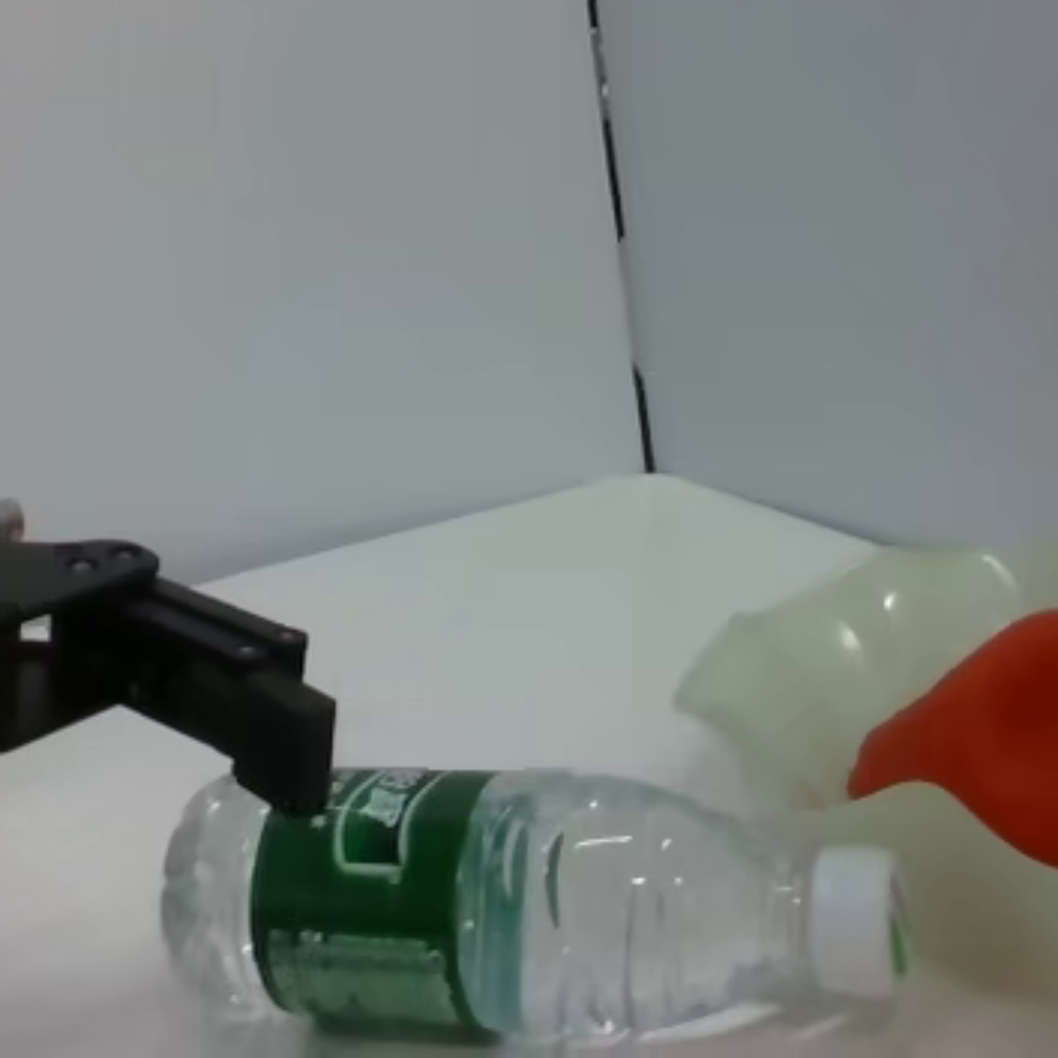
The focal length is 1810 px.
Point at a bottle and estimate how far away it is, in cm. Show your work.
Position in the image: (520, 906)
Edges: (163, 905), (900, 905)
Span in the image = 900 − 163 = 737 px
Actual span ≈ 17.7 cm
Distance from the camera = focal length × actual span ÷ span in the image = 1810 × 17.7 ÷ 737 = 43.5 cm
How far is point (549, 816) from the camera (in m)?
0.427
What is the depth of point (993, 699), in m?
0.450
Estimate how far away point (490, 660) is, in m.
0.694
